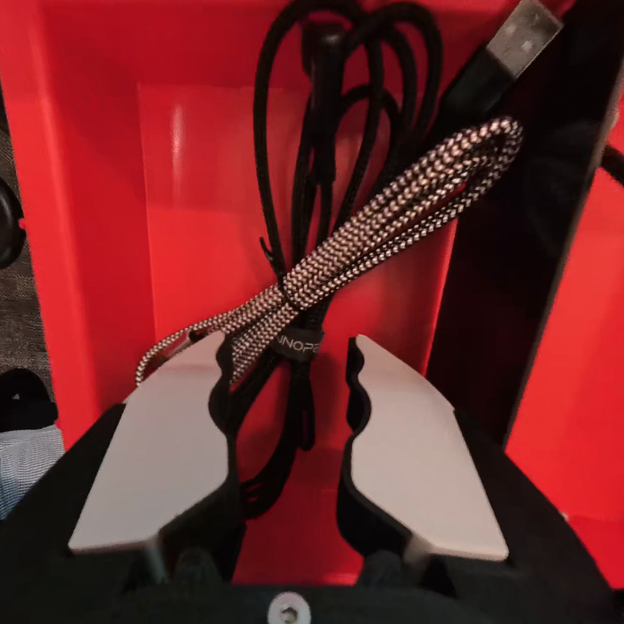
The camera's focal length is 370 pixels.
depth offset the red bin at (88, 108) relative to the USB plug at (520, 36) (inches): 0.9
the upright black panel at (544, 203) depth estimate (inches): 3.9
less depth (the spot at pixel (505, 204) vs the spot at pixel (114, 388)): spot at pixel (505, 204)
depth reading for the spot at pixel (345, 193) (inches): 6.2
